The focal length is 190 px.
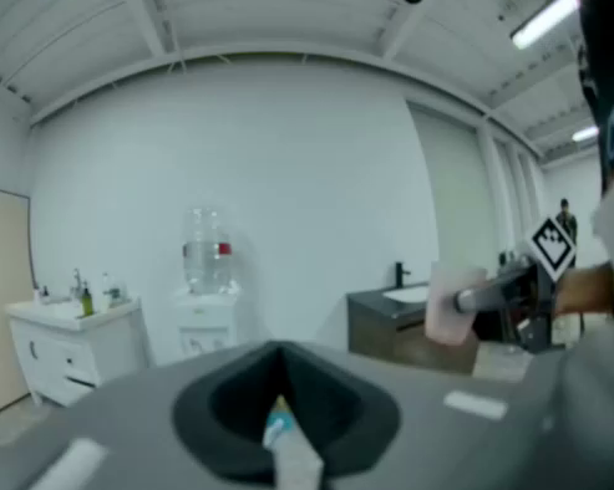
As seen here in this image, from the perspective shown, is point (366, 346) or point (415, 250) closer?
point (366, 346)

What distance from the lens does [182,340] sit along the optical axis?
70.0 centimetres

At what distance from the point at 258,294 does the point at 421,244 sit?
4.145 ft

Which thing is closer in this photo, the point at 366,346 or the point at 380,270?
the point at 366,346

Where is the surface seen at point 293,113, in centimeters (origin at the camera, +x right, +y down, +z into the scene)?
(-7.3, -95.0, 120.1)

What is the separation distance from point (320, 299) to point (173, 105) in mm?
1792

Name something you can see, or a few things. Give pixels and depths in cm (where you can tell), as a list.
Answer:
- cup [447,300]
- dispenser [206,311]: 71.3 cm

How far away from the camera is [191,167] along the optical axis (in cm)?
103.4

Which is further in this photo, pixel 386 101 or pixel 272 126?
pixel 386 101

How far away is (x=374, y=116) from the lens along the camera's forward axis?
4.424ft

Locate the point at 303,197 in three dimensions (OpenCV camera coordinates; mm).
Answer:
(-20, -308, 1188)

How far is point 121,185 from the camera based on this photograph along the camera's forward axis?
90.9 centimetres

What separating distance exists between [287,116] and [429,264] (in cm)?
155.0

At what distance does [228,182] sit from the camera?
108.6cm

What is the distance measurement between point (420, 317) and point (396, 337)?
147 mm

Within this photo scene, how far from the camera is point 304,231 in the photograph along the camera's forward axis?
1.181m

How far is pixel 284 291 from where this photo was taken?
3.740 ft

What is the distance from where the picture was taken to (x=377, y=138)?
4.399 feet
